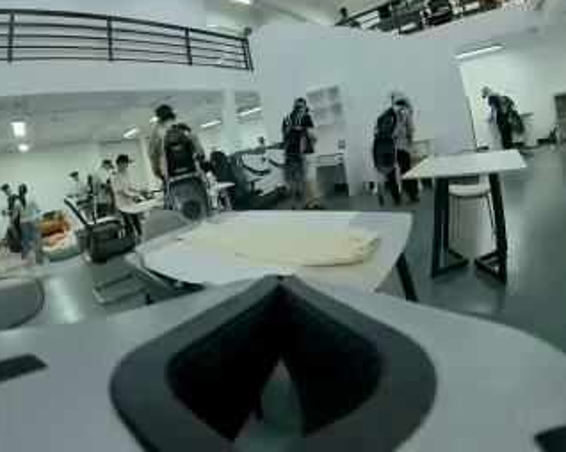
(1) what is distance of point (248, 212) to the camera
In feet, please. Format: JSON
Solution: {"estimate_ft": 5.4}
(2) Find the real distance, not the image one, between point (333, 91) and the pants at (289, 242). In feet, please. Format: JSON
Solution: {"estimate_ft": 13.7}
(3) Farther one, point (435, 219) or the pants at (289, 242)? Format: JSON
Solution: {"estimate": "point (435, 219)"}
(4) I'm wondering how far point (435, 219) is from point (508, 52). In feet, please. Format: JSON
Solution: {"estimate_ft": 18.9}
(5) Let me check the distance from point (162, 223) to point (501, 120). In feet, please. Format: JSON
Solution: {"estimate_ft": 20.2}
